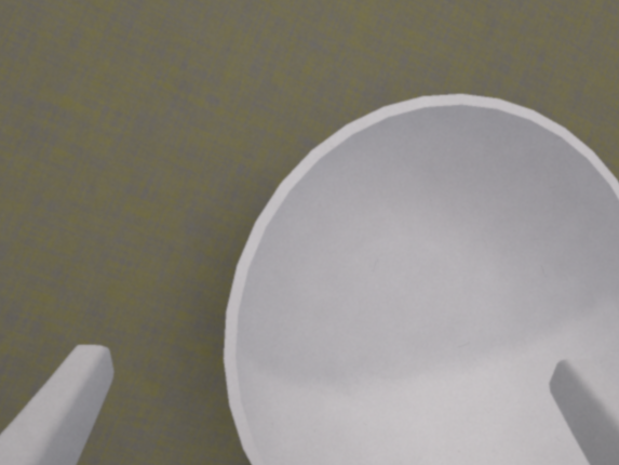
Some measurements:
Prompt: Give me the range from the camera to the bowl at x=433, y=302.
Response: ~7.1 inches

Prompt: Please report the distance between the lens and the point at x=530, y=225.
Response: ~6.7 inches

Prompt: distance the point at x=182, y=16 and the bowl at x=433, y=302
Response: ~5.6 inches

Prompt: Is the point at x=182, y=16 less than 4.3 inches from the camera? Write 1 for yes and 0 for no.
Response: 0

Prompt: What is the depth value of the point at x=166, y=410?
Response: ~6.3 inches

